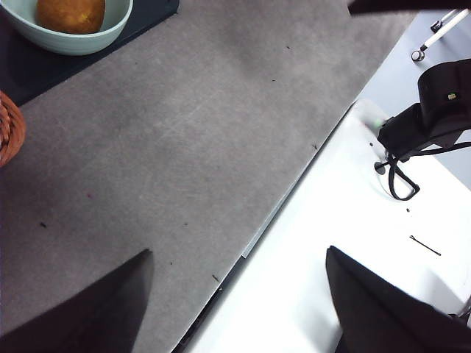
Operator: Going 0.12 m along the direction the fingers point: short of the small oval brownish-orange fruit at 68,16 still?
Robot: yes
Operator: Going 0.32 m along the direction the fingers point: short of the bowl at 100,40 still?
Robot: no
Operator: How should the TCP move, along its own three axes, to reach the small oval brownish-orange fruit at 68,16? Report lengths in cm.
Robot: 16.1 cm to the left, 10.1 cm up, 23.7 cm forward
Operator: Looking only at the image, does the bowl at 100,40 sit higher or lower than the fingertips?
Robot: higher
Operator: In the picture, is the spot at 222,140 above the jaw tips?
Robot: yes
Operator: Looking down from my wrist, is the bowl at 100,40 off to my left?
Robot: yes
